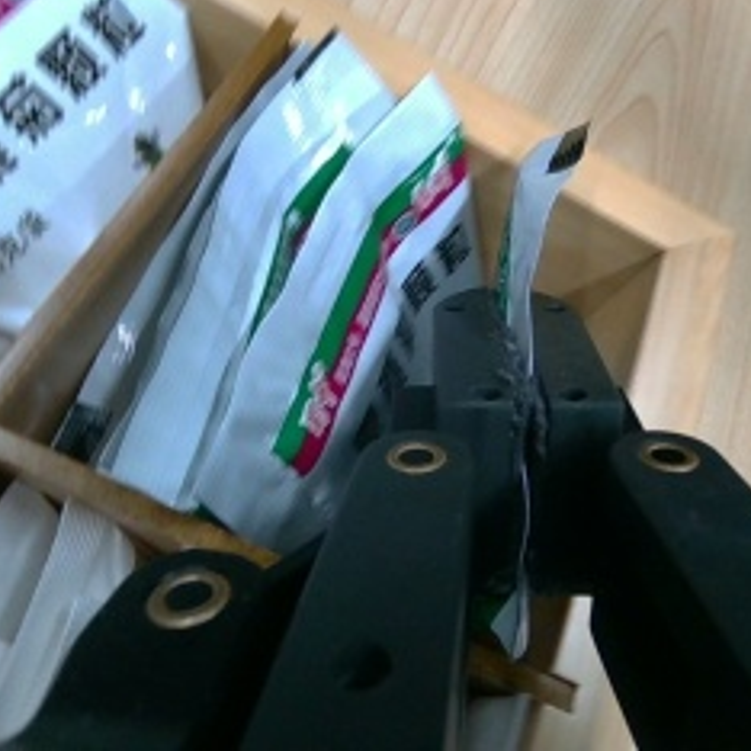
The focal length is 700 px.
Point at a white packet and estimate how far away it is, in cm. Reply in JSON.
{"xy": [396, 197], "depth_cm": 10.1}
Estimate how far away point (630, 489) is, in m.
0.070
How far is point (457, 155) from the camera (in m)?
0.106
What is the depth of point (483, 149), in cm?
10.7
